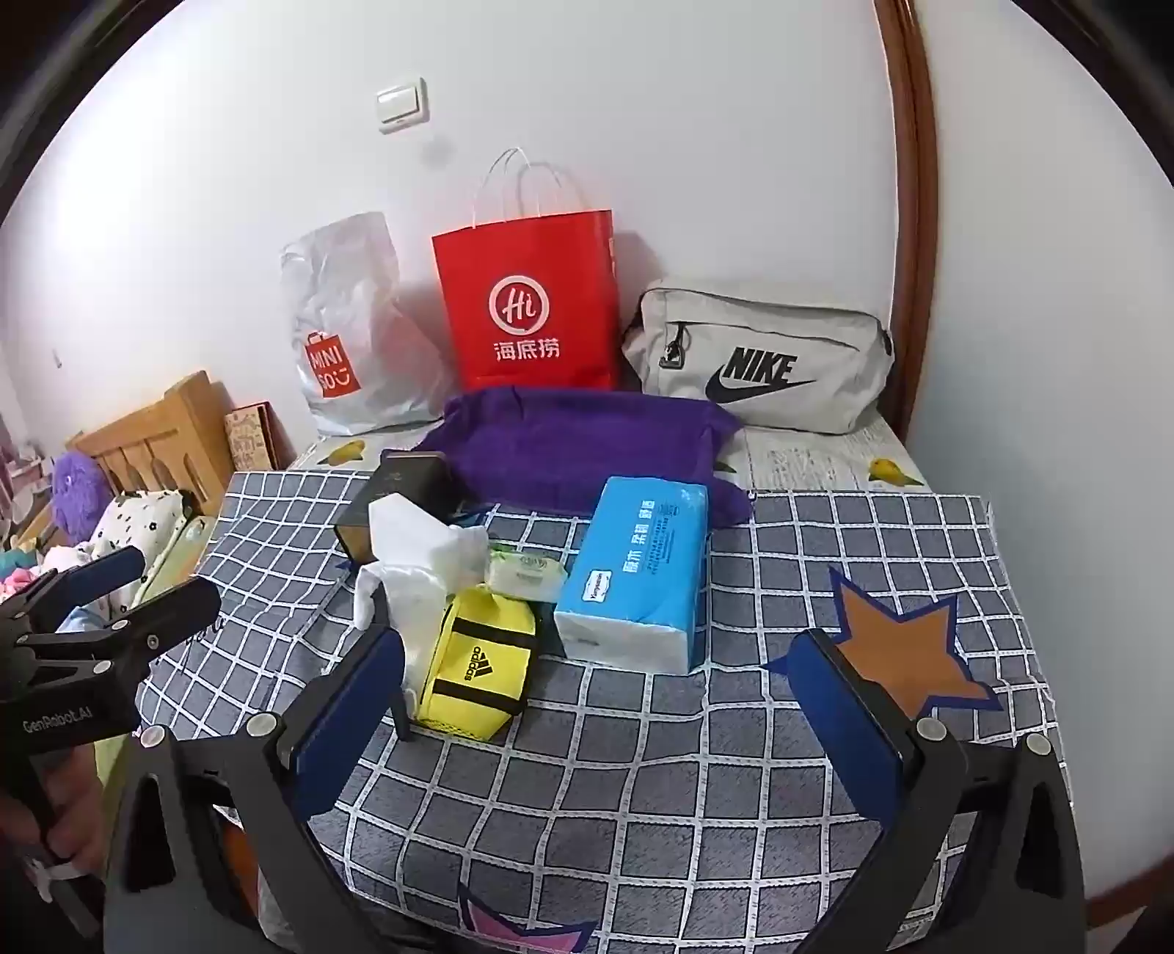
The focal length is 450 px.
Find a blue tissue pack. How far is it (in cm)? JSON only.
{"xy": [625, 610], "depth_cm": 27.7}
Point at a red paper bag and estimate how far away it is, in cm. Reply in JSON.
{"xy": [532, 299], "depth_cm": 54.8}
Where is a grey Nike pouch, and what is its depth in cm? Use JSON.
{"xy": [808, 365], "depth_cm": 50.8}
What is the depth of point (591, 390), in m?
0.593
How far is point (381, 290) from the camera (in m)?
0.511
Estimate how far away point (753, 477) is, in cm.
47.5
